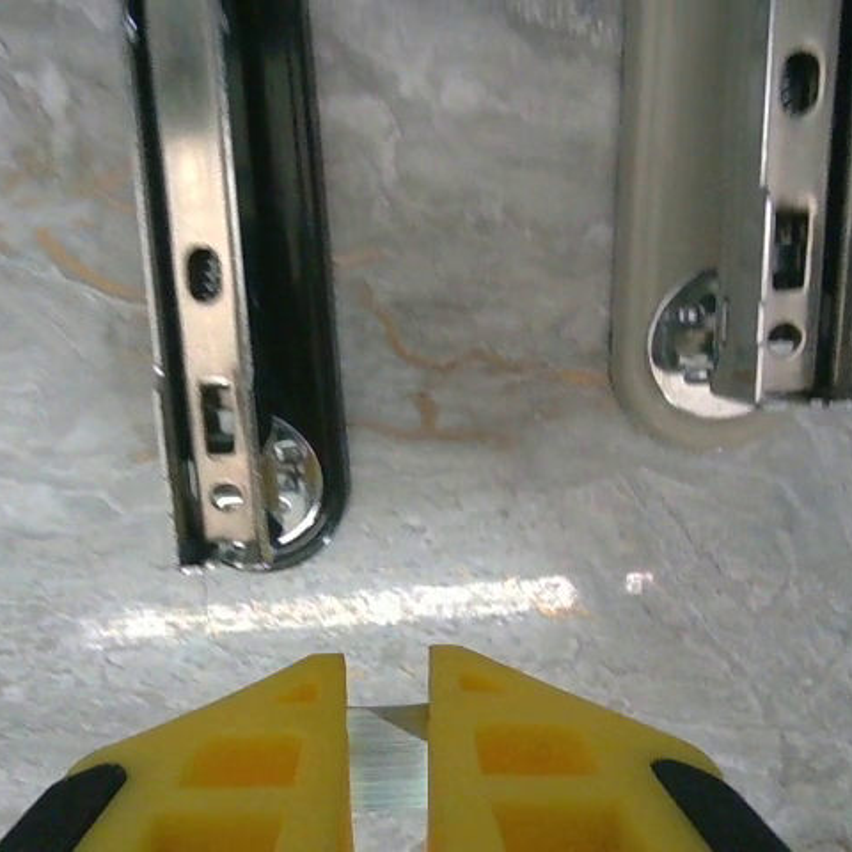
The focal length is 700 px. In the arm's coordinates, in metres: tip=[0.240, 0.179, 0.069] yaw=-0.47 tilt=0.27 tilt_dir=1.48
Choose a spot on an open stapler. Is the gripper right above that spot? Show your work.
Open stapler: pixel (240, 267)
Going straight down, the gripper lands at: (412, 541)
Gap right in the image ≈ -0.025 m
Gap up in the image ≈ 0.057 m
Image right, in the arm's axes = (cos(yaw), sin(yaw)) = (cos(-0.47), sin(-0.47)) = (0.892, -0.453)
Image up, in the arm's axes = (-sin(yaw), cos(yaw)) = (0.453, 0.892)
Move = gap right × image right + gap up × image up = -0.025 × (0.892, -0.453) + 0.057 × (0.453, 0.892) = (0.004, 0.062) m
Goal = tip + move = (0.240, 0.179) + (0.004, 0.062) = (0.244, 0.241) m
Length of the move = √(0.004² + 0.062²) = 0.062 m
Lined up (within 0.02 m)? 0.062 ≥ 0.02, so no
